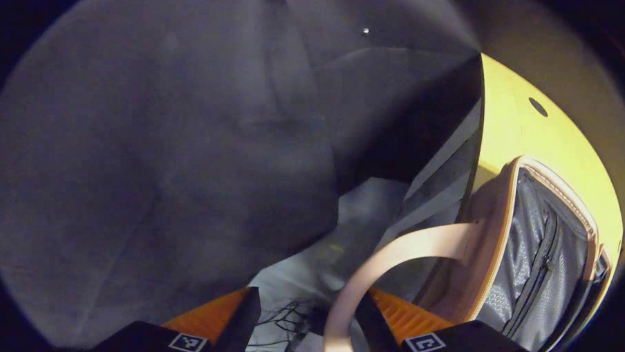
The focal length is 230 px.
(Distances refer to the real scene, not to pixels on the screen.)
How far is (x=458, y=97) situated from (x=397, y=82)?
0.173 metres

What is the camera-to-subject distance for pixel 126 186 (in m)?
0.229

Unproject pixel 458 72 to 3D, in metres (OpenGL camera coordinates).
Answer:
(0.343, 0.290, -0.393)

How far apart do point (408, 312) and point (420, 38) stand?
50.7cm

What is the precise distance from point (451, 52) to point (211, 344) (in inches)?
24.15

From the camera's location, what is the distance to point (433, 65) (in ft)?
1.310

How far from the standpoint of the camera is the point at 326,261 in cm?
85.9

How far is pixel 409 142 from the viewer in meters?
0.636

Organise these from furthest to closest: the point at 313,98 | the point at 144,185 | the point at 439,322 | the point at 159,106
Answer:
the point at 313,98
the point at 144,185
the point at 159,106
the point at 439,322

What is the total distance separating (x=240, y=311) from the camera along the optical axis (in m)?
0.102

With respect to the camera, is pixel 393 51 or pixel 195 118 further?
pixel 393 51

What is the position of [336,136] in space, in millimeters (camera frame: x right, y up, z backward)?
(47, 90, -442)

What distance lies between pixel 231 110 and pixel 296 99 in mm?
96

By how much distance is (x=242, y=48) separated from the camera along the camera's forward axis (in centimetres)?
21.4

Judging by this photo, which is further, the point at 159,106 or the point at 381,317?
the point at 159,106

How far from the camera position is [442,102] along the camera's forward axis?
0.484 metres

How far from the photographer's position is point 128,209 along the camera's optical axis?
251mm

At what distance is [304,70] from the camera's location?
284mm

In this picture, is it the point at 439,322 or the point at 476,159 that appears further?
the point at 476,159

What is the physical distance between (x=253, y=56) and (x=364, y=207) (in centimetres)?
82.0

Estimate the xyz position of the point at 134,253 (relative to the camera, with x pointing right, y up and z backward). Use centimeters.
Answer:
(-33.2, -15.4, -29.0)

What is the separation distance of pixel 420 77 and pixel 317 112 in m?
0.302

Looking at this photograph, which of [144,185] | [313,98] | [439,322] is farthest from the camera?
[313,98]
